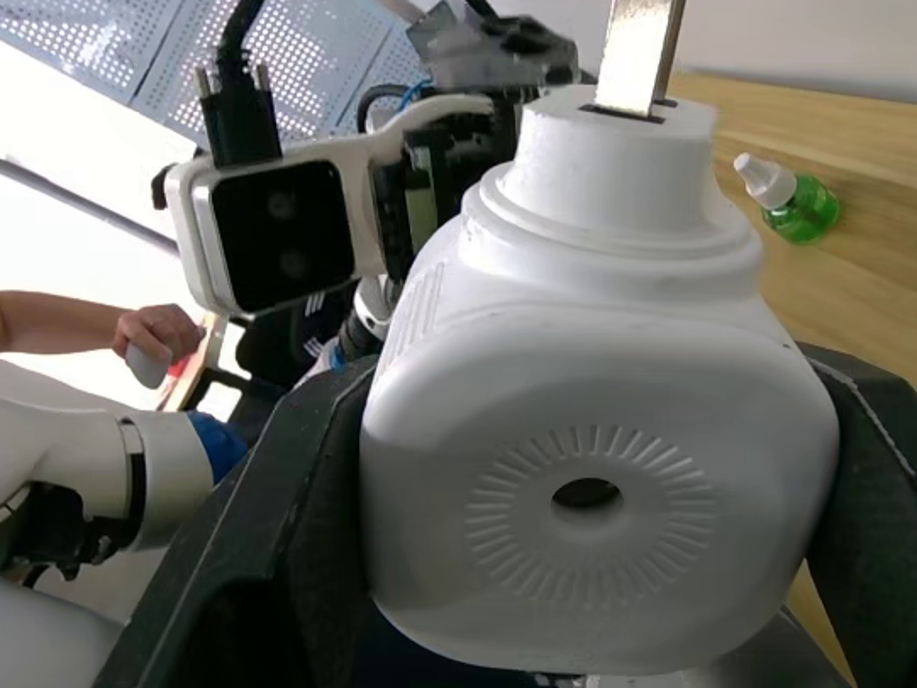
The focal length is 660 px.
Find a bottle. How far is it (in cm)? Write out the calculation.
Location: (799, 204)
Edge pixels: (763, 217), (800, 173)
Apparent size = √((800 − 763)² + (217 − 173)²) = 57 px
Actual size ≈ 3.8 cm
Depth = focal length × actual size / apparent size = 660 × 3.8 / 57 = 44.0 cm
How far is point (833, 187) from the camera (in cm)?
49.8
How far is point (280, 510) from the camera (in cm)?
6.2
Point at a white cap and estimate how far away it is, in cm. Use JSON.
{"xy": [773, 183], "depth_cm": 42.9}
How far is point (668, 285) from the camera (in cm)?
7.1
